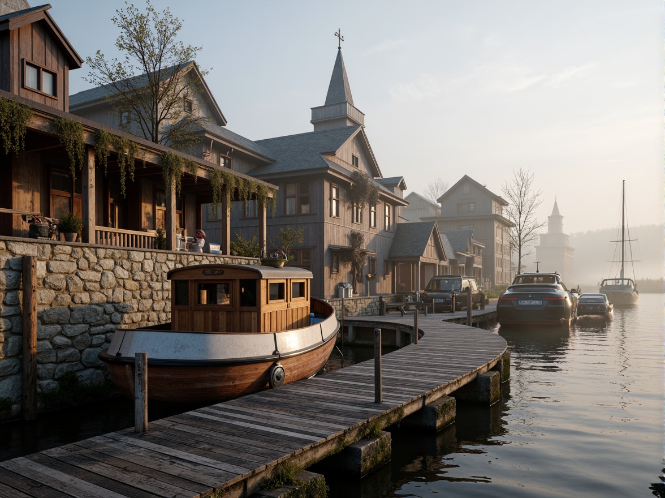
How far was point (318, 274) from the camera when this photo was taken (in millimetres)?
23922

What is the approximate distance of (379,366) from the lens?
7594 mm

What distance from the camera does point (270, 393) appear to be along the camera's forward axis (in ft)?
27.4

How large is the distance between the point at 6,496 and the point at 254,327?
5.18m

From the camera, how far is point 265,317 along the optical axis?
9.52 meters

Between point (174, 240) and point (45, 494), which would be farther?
point (174, 240)

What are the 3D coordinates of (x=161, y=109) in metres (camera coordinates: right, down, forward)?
(-7.80, -6.36, 22.62)

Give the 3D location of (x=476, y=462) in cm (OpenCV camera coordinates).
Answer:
(206, 306, 712)

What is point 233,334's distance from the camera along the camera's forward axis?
8.52m

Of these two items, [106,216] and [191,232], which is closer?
[106,216]

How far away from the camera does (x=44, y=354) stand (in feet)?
31.0

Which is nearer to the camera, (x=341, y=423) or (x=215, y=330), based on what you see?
(x=341, y=423)

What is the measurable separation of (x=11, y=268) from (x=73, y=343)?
201cm

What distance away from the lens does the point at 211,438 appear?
233 inches

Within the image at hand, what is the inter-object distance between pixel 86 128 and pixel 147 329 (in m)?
4.91

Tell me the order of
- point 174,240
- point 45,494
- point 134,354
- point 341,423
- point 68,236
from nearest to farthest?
point 45,494 < point 341,423 < point 134,354 < point 68,236 < point 174,240

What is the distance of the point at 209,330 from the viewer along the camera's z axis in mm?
9773

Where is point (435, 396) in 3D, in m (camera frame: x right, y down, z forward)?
(1.76, 2.53, 8.51)

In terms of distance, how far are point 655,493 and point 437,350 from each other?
6.68 m

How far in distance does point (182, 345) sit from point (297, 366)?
2.39 m

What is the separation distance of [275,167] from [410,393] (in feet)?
63.0

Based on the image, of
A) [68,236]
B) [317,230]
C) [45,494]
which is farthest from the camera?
[317,230]

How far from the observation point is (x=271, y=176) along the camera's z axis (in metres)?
25.2
